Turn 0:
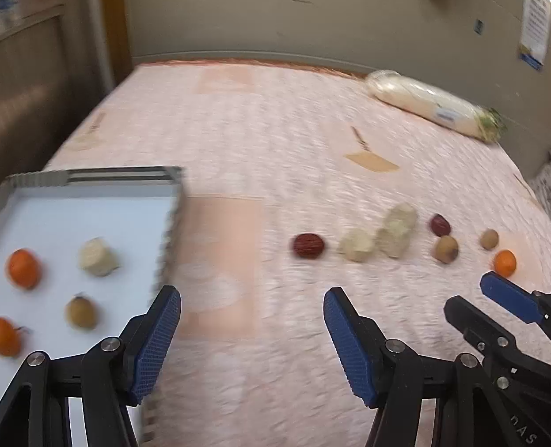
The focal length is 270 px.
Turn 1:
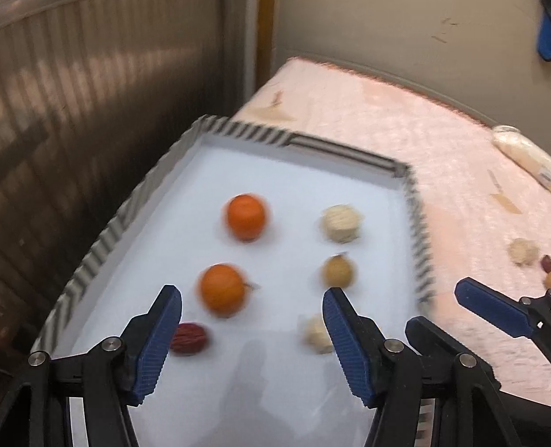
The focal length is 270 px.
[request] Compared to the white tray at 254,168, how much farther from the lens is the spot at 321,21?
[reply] 12.9 in
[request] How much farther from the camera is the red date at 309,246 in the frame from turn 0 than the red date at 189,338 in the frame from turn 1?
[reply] 2.8 in
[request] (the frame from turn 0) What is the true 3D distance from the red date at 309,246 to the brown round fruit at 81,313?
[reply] 7.0 in
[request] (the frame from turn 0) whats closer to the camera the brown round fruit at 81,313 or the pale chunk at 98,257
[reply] the brown round fruit
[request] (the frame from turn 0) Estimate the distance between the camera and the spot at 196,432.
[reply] 4.9 in
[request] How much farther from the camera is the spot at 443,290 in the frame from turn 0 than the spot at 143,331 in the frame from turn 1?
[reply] 5.3 in
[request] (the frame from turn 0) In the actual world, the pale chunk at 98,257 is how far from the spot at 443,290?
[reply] 11.6 in
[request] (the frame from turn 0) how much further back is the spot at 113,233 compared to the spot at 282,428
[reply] 2.9 in
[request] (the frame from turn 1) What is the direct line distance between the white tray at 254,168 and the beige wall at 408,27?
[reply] 26.3 in
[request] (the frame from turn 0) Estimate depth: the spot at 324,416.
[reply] 5.6 in
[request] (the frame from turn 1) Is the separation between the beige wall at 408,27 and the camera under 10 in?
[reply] no
